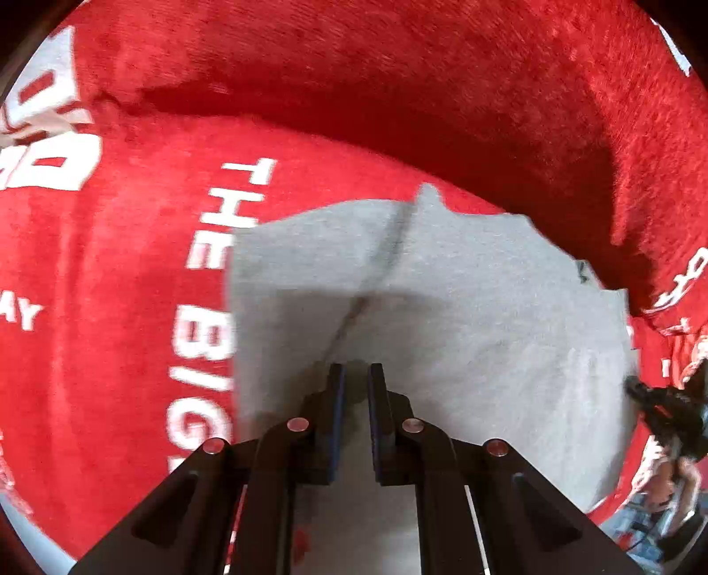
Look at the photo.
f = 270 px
What's the camera depth reading for the point at [372, 314]? Use a full sentence.
Answer:
The photo places the point at [372, 314] at a depth of 13 cm.
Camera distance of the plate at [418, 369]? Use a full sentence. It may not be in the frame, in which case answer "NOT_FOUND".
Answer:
NOT_FOUND
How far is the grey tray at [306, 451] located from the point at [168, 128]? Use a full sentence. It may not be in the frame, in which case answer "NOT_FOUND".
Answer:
NOT_FOUND
